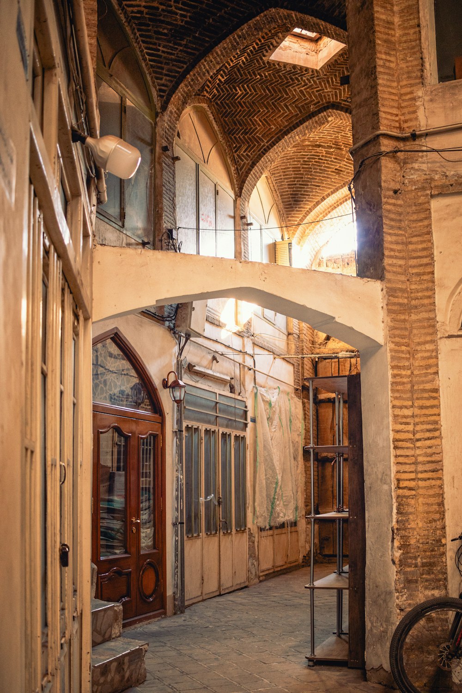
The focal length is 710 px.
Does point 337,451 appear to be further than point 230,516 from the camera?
No

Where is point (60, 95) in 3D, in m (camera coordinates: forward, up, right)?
(3.42, 1.21, -0.82)

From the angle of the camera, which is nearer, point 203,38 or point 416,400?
point 416,400

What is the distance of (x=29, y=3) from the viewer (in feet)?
7.40

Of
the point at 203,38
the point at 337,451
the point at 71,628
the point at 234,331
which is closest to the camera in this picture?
the point at 71,628

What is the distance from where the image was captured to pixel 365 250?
20.7 feet

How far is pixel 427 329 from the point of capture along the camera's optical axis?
19.5ft

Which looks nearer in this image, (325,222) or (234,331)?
(234,331)

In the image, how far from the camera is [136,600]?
809 cm

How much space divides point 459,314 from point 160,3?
6052 millimetres

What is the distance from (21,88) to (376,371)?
445cm

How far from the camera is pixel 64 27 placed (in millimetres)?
3572

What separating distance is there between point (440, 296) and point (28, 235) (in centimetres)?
426

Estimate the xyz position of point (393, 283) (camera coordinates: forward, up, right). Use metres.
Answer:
(6.06, 0.54, 1.39)

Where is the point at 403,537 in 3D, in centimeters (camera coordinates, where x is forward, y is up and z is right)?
(570, -154, 139)

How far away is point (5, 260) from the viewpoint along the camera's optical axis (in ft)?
5.98

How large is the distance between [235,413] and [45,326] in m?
8.58

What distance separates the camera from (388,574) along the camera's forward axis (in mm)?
5672

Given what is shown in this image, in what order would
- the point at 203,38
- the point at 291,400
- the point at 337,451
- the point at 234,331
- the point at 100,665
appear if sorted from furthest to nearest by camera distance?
the point at 291,400 → the point at 234,331 → the point at 203,38 → the point at 337,451 → the point at 100,665

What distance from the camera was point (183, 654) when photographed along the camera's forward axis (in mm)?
6762

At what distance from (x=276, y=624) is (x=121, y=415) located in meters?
3.01

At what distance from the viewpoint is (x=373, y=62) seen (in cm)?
630

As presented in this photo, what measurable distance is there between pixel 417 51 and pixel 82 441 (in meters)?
4.54
